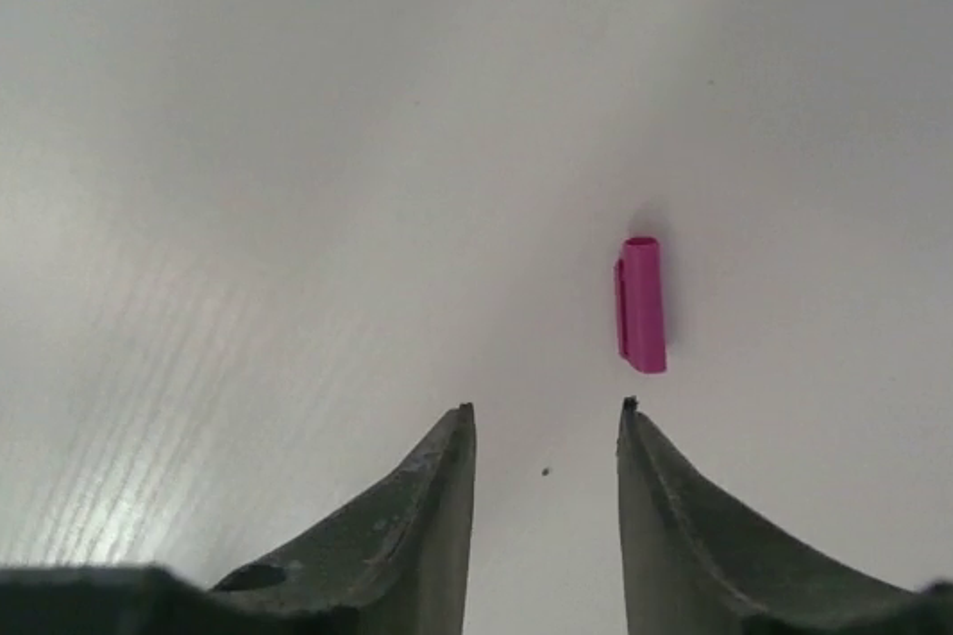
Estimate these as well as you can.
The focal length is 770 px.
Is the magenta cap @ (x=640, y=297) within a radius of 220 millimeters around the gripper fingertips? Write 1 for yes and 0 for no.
1
